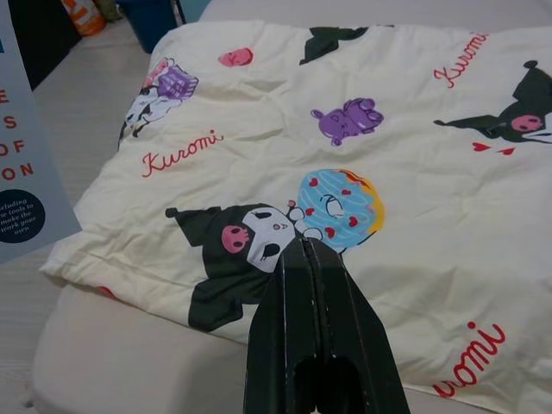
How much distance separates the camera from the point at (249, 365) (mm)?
70 mm
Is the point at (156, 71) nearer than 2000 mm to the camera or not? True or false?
true
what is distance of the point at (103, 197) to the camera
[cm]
55.0 cm
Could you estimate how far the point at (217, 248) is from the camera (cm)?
46.1 cm
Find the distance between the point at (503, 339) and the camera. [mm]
344 mm
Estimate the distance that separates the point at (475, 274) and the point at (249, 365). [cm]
36.9 cm
